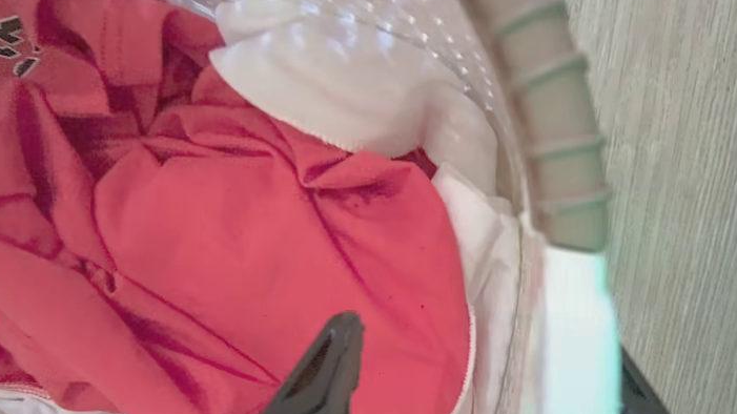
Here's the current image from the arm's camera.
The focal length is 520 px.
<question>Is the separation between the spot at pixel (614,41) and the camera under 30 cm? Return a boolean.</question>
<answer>True</answer>
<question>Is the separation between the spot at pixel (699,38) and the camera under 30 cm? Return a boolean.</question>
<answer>True</answer>
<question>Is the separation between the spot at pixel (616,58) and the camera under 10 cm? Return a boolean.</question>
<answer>False</answer>
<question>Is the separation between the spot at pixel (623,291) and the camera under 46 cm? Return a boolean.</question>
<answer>True</answer>
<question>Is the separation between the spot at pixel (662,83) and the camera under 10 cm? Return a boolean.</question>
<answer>False</answer>
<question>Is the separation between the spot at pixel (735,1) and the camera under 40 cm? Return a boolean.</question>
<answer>True</answer>
